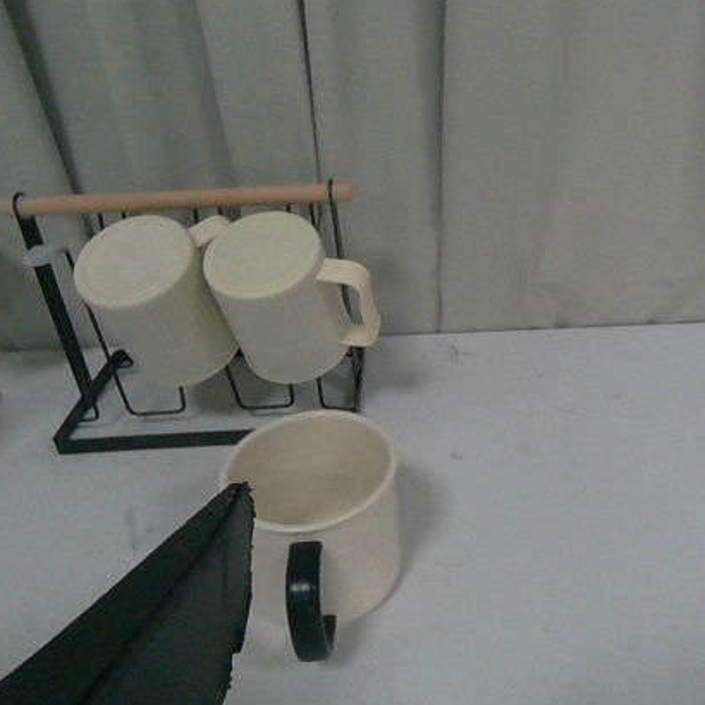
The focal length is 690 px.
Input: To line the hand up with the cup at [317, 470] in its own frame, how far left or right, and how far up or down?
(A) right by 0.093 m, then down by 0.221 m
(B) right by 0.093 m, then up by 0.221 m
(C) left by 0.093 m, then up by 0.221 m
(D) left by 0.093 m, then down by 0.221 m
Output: (D) left by 0.093 m, then down by 0.221 m
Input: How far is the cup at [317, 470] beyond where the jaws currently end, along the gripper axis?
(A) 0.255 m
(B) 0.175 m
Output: (A) 0.255 m
